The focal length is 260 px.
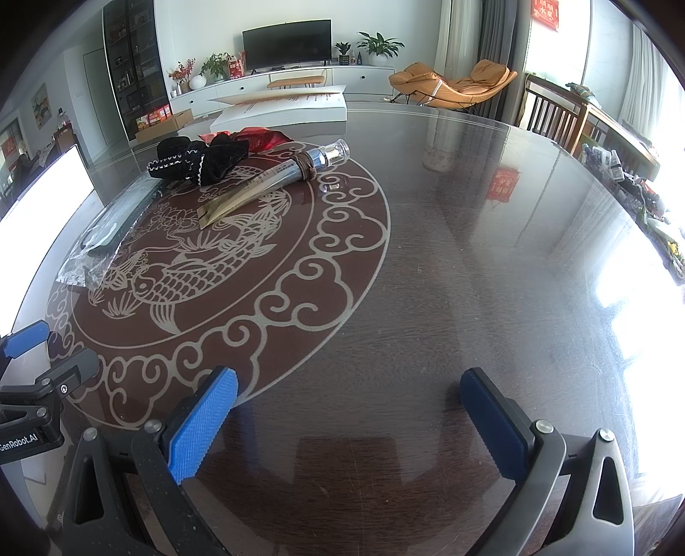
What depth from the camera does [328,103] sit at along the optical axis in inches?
11.91

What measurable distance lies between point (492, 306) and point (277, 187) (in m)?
0.170

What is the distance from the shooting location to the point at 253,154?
24.5cm

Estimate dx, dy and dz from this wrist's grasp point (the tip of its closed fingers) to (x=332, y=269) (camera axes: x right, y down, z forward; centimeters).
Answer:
(-0.8, -4.9, 1.6)

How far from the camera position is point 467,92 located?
4.179 ft

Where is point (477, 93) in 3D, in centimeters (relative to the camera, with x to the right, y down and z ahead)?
(90.5, -137.9, 126.0)

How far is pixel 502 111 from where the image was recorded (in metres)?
1.525

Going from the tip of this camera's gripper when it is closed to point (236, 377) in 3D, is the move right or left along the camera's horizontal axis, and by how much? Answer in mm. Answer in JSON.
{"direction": "left", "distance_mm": 50}

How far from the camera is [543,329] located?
12.0 cm

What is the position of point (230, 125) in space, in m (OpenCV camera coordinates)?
(-0.163, -0.238, 0.293)

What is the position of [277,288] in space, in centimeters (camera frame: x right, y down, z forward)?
(-3.6, -0.3, 13.8)

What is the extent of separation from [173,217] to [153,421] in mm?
184

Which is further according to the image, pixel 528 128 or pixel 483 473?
pixel 528 128

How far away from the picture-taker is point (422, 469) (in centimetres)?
8.5

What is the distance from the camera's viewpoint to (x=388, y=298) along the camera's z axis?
0.134 m

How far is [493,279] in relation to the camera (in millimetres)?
141

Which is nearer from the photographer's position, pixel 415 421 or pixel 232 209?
pixel 415 421

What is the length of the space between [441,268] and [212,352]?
0.131 m

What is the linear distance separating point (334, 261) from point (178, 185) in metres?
0.205

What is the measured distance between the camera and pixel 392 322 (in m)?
0.125

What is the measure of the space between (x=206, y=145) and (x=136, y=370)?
0.661ft

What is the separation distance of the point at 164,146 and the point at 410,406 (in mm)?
288

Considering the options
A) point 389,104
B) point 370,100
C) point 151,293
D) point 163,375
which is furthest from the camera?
point 370,100

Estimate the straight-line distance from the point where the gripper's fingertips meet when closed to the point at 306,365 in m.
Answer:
0.025

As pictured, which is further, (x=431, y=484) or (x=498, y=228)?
(x=498, y=228)

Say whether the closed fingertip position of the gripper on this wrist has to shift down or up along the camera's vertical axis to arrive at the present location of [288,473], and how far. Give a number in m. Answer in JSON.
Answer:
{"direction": "down", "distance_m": 0.034}

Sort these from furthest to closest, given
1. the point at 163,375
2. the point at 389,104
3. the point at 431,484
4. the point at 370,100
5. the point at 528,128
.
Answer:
the point at 370,100, the point at 528,128, the point at 389,104, the point at 163,375, the point at 431,484
